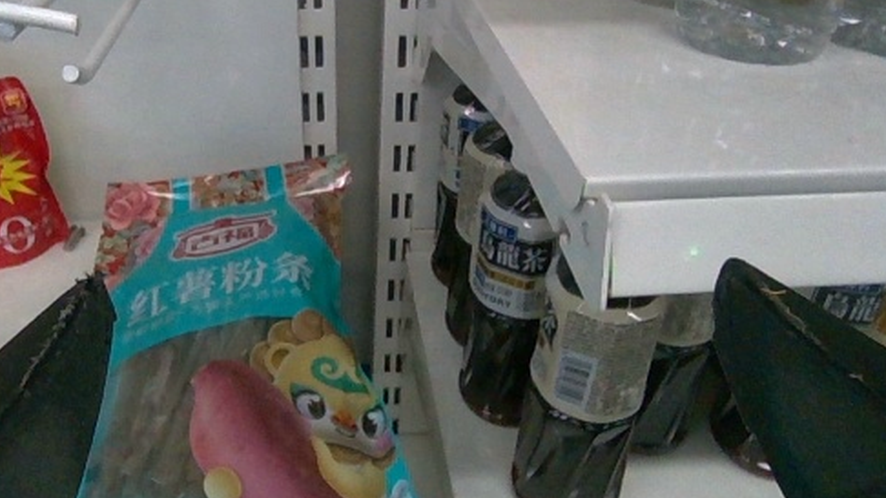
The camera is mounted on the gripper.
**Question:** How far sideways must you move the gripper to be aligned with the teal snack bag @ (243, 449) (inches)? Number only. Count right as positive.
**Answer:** -2.3

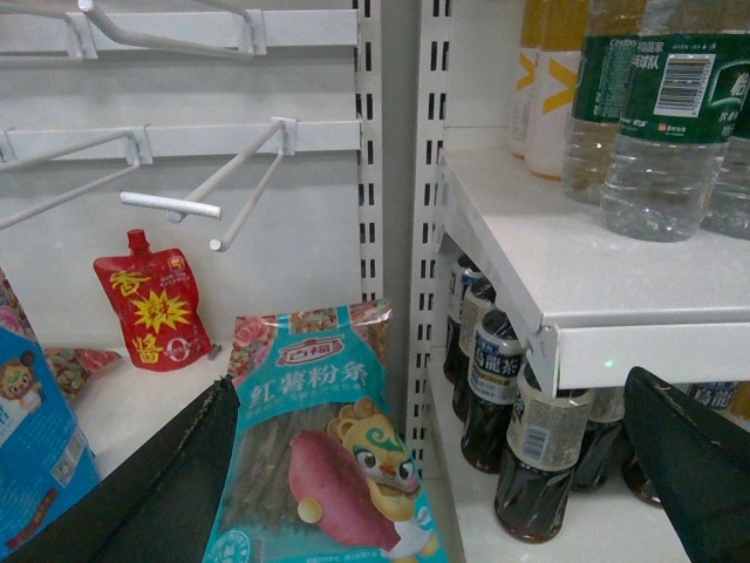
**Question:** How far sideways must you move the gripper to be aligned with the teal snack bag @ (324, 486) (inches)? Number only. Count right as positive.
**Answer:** -2.2

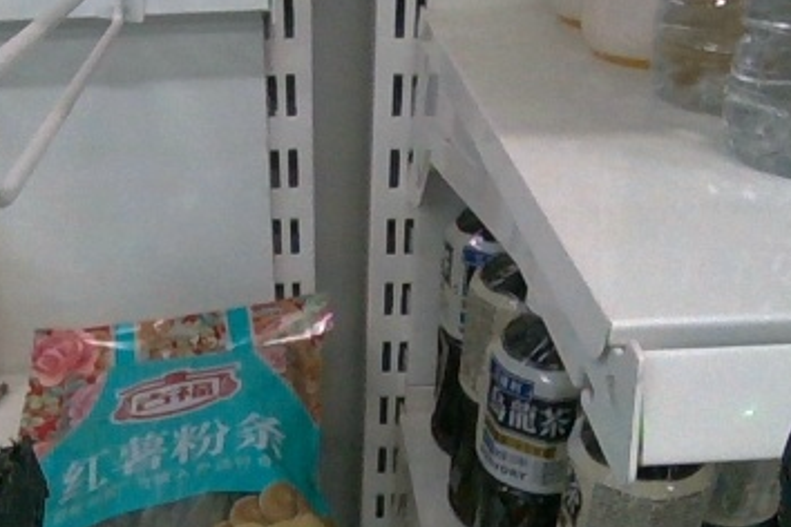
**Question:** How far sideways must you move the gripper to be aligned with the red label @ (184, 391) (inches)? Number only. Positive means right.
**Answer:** -3.6

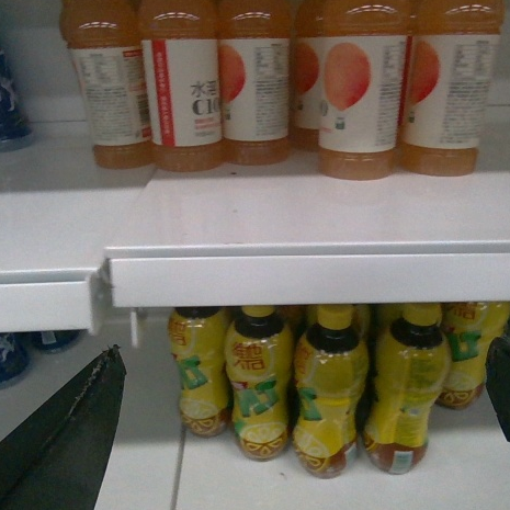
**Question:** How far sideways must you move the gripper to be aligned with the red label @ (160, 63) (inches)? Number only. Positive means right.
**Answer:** -3.5

